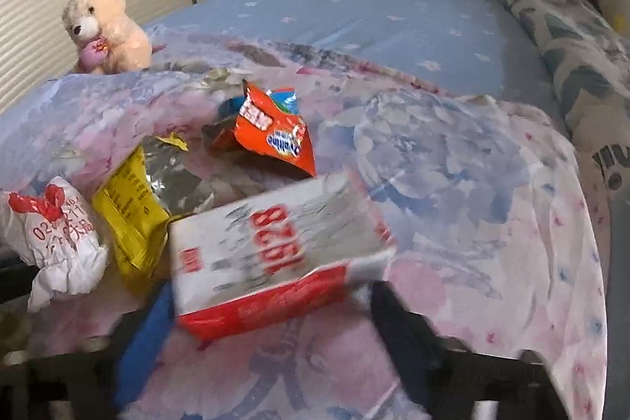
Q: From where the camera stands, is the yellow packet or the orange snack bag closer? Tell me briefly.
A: Should be the yellow packet.
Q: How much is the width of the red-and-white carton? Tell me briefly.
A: roughly 53 millimetres
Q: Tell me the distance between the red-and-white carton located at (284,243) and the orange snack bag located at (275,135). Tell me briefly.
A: Roughly 70 millimetres in a straight line.
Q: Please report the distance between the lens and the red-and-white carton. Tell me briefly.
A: 115 millimetres, roughly.
